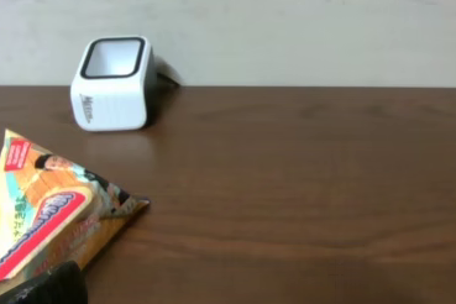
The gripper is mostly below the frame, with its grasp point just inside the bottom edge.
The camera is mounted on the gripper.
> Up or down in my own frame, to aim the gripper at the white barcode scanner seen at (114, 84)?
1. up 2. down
2.
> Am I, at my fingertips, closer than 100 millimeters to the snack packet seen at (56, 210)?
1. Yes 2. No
2.
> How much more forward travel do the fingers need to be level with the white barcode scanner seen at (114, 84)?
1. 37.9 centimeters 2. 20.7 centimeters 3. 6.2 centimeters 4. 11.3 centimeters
1.
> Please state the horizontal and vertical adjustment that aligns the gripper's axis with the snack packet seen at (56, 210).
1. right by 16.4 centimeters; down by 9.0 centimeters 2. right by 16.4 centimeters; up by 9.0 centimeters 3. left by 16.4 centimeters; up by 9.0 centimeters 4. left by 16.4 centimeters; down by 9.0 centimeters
4.
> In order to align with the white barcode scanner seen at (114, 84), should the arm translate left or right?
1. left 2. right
1.
